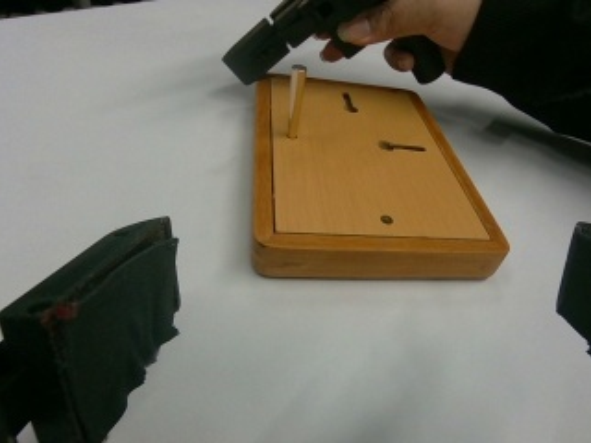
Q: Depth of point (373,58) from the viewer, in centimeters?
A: From where the picture was taken, point (373,58) is about 39.9 cm away.
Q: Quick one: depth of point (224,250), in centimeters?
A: The distance from the camera to point (224,250) is 19.0 cm.
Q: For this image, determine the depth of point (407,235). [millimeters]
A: The distance between the lens and point (407,235) is 180 mm.
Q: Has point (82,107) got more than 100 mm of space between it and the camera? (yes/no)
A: yes
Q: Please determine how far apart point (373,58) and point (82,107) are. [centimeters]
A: The distance from point (373,58) to point (82,107) is 26.8 cm.
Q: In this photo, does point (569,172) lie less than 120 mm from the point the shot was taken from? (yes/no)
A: no
